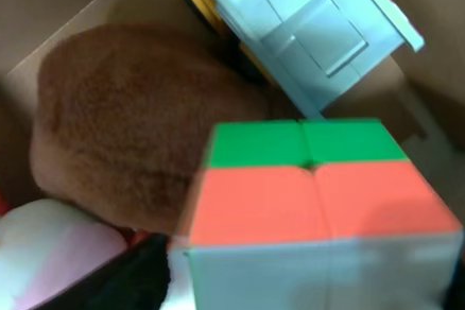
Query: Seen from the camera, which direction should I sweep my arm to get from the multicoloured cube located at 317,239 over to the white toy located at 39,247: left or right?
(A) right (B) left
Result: (B)
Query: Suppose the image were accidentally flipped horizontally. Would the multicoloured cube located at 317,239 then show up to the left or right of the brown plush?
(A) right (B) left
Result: (B)
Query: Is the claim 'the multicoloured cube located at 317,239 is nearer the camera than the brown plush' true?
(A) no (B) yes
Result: (B)
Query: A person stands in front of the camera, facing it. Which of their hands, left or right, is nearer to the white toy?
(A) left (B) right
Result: (B)
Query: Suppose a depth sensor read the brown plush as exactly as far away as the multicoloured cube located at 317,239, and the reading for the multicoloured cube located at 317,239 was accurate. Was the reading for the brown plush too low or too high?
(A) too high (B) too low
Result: (B)
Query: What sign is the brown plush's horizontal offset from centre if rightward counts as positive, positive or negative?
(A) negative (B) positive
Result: (A)
